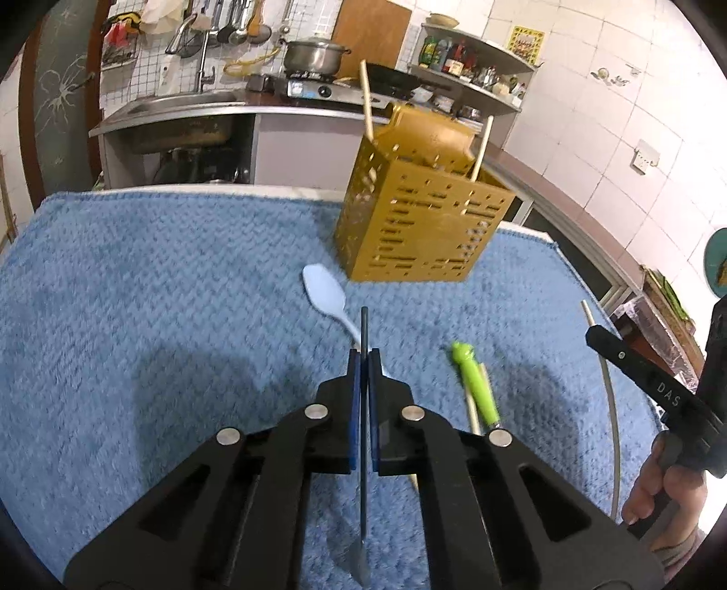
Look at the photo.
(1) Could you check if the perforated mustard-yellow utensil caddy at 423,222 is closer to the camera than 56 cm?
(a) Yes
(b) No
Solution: a
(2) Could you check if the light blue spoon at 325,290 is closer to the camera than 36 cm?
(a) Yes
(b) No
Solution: a
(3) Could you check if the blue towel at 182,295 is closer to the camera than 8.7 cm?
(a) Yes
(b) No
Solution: b
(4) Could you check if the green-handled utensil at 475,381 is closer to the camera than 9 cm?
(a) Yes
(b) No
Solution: b
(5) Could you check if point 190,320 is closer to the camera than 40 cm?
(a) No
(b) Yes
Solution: b
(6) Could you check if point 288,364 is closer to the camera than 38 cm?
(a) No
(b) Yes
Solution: b
